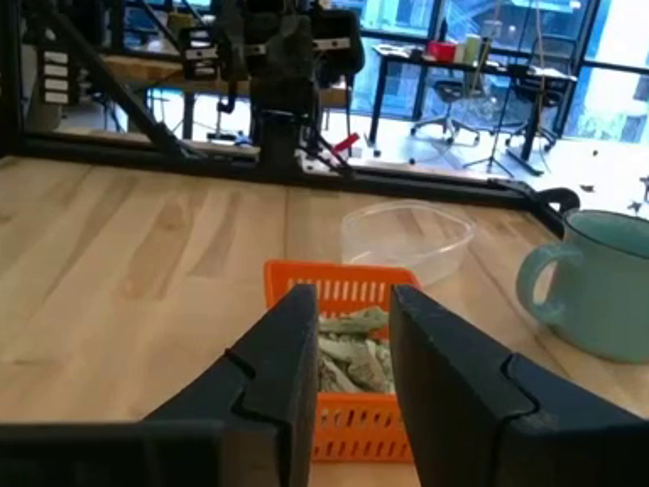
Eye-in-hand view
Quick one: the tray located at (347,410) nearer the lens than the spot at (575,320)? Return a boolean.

true

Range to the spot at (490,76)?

427.7 cm

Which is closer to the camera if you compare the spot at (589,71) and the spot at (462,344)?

the spot at (462,344)

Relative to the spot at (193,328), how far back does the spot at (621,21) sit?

377.9 cm

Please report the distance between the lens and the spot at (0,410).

31.0 cm

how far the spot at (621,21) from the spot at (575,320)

463.2 cm

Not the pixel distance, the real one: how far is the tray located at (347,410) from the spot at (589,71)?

475.4 cm

